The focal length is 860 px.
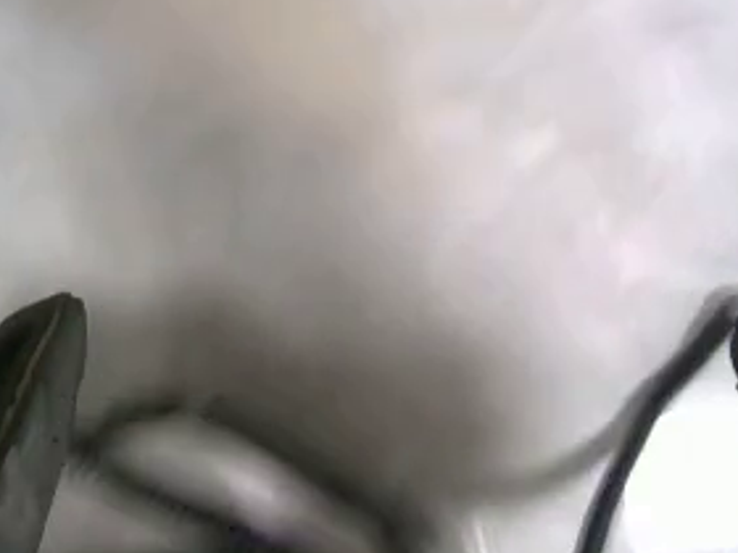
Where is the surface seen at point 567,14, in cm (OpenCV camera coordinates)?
(16.7, -21.9, 74.4)

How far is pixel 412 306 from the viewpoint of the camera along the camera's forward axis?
0.762m

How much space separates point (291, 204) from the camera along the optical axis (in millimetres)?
771

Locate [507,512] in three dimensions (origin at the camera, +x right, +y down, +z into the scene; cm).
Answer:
(12.6, 21.5, 76.9)

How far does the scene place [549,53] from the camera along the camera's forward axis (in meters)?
0.746

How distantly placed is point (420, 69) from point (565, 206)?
0.172 metres

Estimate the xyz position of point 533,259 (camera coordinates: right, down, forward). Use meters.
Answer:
(0.142, -0.014, 0.750)

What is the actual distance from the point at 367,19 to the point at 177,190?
0.226 meters

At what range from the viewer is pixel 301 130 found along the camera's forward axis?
0.771 metres

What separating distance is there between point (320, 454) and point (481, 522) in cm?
16.0

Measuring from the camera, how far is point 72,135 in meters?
0.805

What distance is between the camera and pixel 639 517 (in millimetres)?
751

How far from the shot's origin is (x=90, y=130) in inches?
31.55

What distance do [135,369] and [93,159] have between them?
0.199 m

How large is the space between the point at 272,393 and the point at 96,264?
20.6cm

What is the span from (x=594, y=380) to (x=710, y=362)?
0.098 metres

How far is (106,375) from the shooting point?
809 millimetres

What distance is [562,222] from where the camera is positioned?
74.5cm
